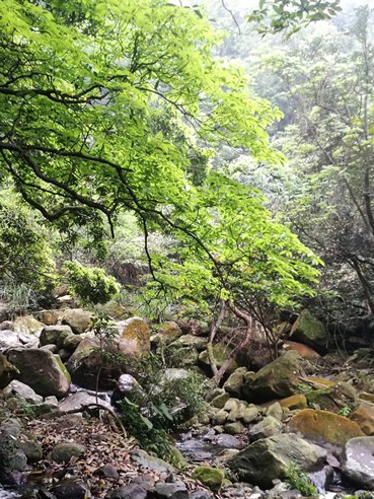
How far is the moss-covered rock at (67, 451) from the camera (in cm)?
495.0
